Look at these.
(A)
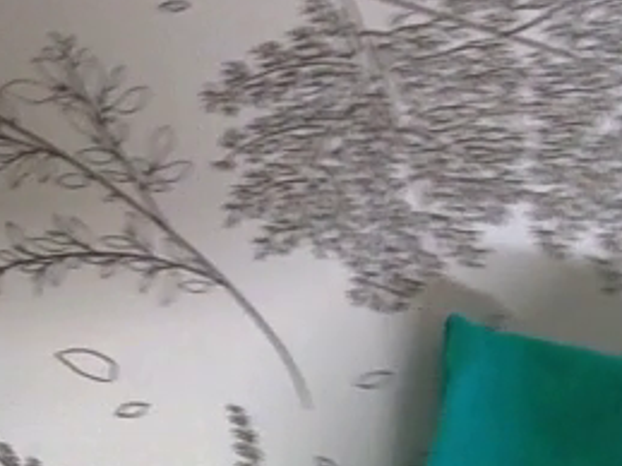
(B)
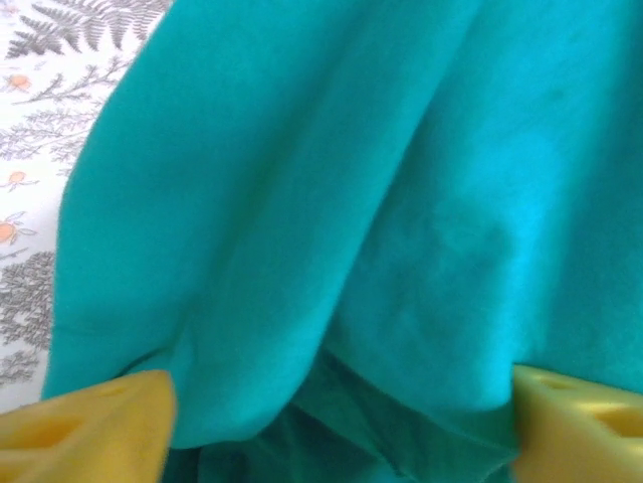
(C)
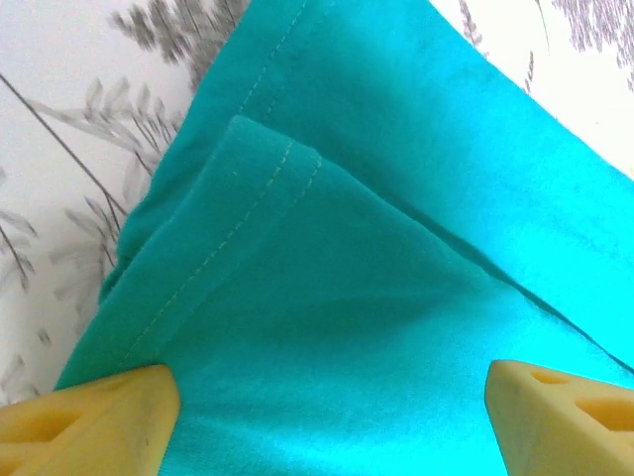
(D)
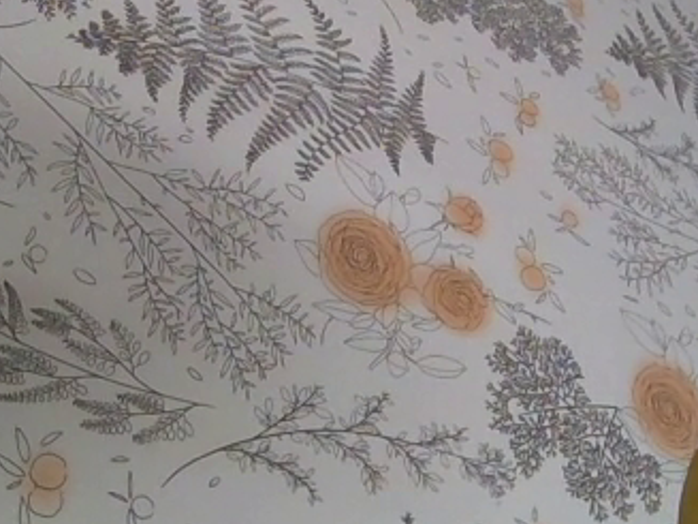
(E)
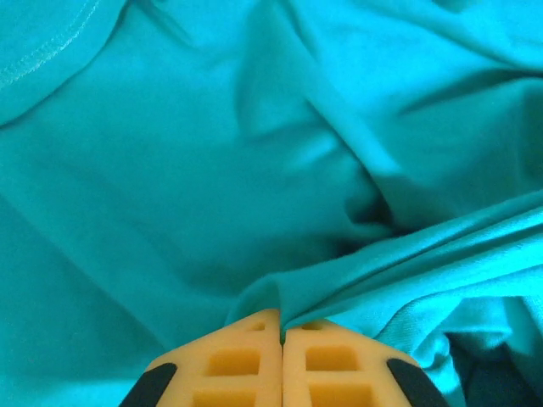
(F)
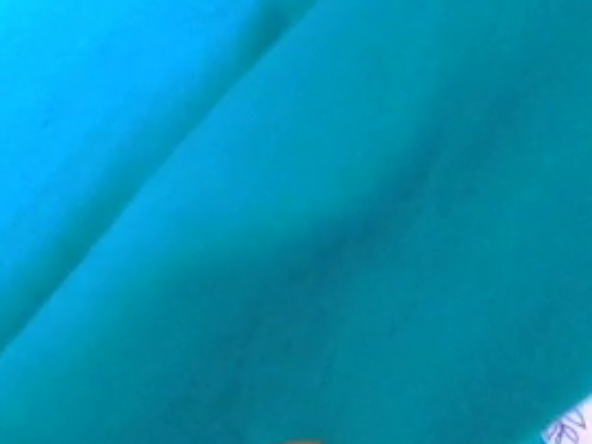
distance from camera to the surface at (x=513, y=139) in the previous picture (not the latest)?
0.135 m
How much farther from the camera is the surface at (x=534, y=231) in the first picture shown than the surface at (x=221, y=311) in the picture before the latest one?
0.040 m
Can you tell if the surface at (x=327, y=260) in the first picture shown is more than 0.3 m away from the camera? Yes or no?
No
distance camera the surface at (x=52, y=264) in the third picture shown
0.087 m
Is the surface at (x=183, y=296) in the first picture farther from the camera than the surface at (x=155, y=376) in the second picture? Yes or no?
Yes
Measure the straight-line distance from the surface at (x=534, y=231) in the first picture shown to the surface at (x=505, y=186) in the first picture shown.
0.009 m
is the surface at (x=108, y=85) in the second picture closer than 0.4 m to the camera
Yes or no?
Yes
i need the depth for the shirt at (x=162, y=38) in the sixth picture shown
0.208 m
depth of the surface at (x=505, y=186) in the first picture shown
0.153 m
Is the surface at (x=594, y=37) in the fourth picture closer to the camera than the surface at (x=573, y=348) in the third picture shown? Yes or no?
No
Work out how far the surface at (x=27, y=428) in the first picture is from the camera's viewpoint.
0.132 m
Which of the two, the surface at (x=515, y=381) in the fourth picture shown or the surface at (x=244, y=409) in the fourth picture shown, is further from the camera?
The surface at (x=515, y=381) in the fourth picture shown
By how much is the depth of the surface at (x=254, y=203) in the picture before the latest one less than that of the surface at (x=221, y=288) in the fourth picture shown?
0.154 m
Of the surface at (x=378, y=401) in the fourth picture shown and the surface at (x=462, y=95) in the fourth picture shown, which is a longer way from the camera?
The surface at (x=462, y=95) in the fourth picture shown
